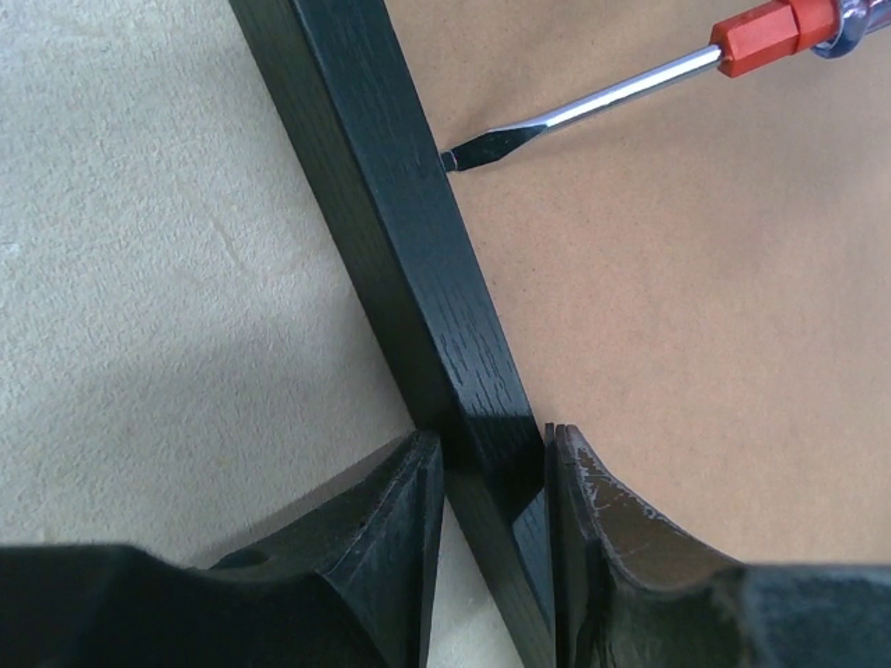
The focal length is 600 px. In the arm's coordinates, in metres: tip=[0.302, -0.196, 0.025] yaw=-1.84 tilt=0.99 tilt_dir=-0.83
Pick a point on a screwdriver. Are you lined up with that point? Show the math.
Screwdriver: pixel (787, 27)
Where the gripper would land if lowered straight down: (496, 440)
Gap right in the image ≈ 0.035 m
Gap up in the image ≈ 0.093 m
Image right, in the arm's axes = (cos(yaw), sin(yaw)) = (cos(-1.84), sin(-1.84)) = (-0.266, -0.964)
Image up, in the arm's axes = (-sin(yaw), cos(yaw)) = (0.964, -0.266)
Move = gap right × image right + gap up × image up = 0.035 × (-0.266, -0.964) + 0.093 × (0.964, -0.266) = (0.080, -0.058) m
Target = tip + move = (0.302, -0.196) + (0.080, -0.058) = (0.382, -0.254) m
Distance to move = √(0.080² + (-0.058)²) = 0.099 m
Lined up (within 0.02 m)? 0.099 ≥ 0.02, so no
